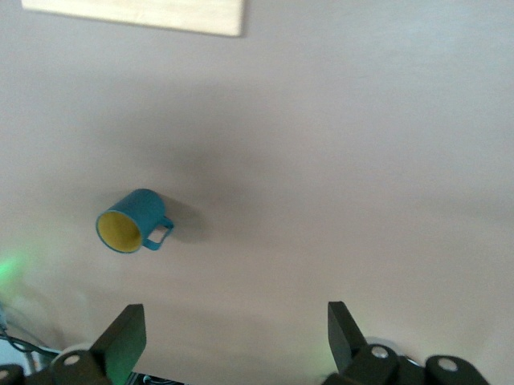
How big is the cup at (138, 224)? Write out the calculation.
Physical span ≈ 11.4 cm
Endpoints: (107, 246), (164, 207)
Span in pixels = sqrt((164 - 107)^2 + (246 - 207)^2) = 69 px
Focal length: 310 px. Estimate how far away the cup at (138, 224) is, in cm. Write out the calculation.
Depth = focal length * physical span / span in pixels = 310 * 11.4 / 69 = 51.2 cm
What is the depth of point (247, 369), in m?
0.731
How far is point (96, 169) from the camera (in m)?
0.568
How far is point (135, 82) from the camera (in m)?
0.492
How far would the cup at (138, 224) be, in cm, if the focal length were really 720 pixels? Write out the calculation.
Depth = focal length * physical span / span in pixels = 720 * 11.4 / 69 = 119.0 cm
